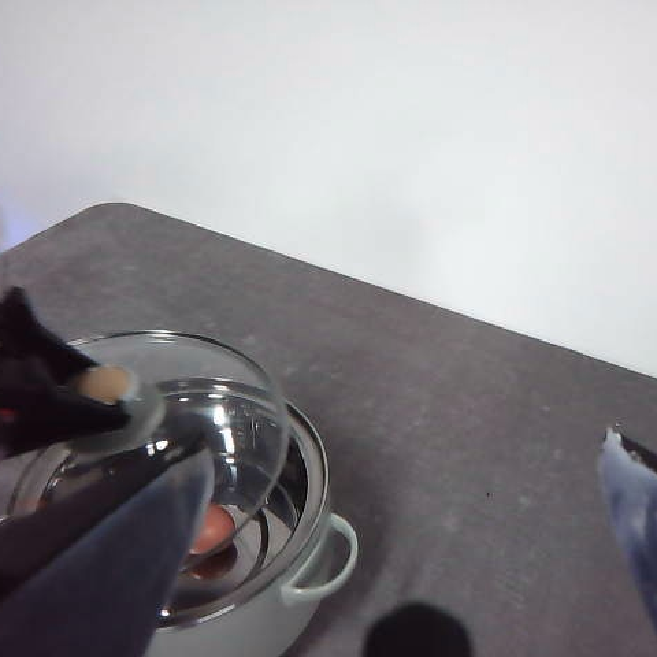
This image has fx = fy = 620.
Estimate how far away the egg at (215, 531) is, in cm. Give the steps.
True size: about 3.7 cm
Endpoints: (207, 550), (225, 509)
Size in pixels = sqrt((225 - 207)^2 + (550 - 509)^2) = 45 px
Distance from the camera = focal length * true size / size in pixels = 620 * 3.7 / 45 = 51.0 cm
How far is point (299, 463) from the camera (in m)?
0.53
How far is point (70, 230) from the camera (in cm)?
98.1
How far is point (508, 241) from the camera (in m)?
0.81
